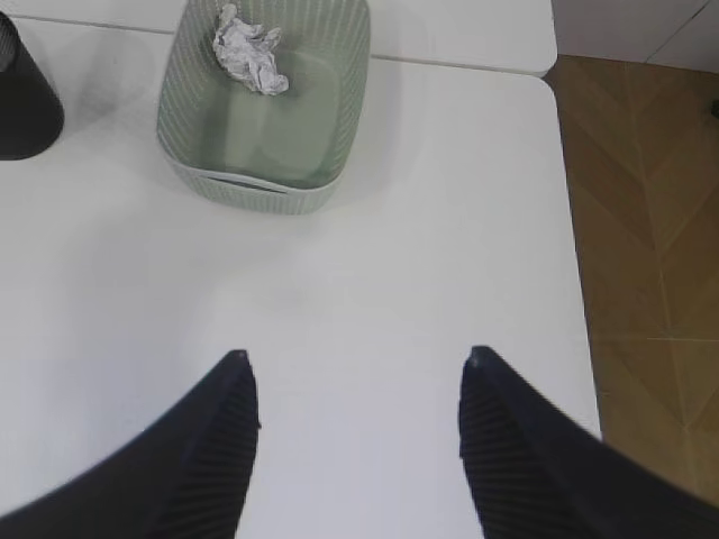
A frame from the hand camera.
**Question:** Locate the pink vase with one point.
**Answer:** No pink vase in view

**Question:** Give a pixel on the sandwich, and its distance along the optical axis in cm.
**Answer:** No sandwich in this image

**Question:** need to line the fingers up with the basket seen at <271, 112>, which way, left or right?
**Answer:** Left

